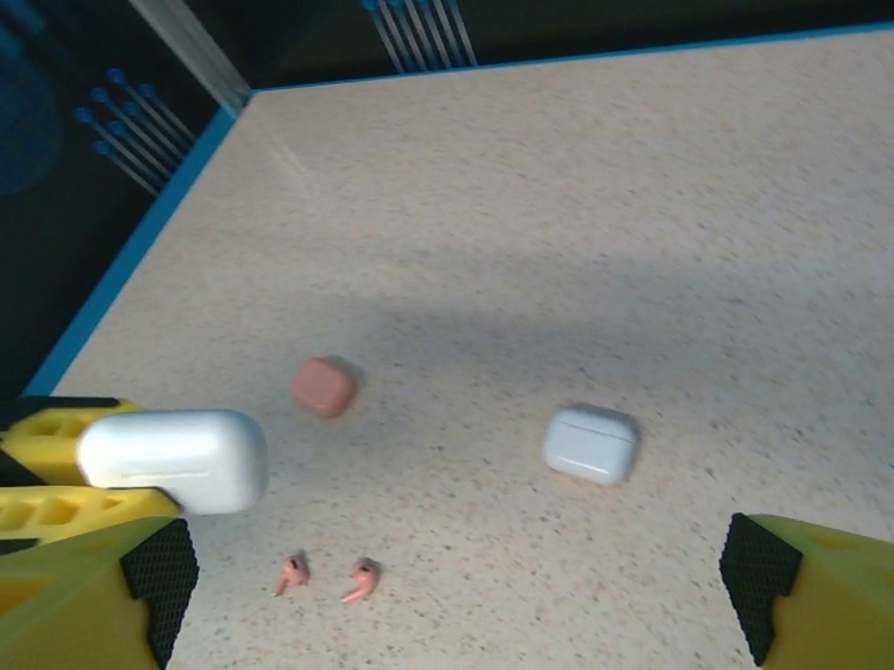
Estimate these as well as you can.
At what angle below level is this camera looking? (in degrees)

52

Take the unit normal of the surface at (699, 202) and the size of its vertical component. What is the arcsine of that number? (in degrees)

90

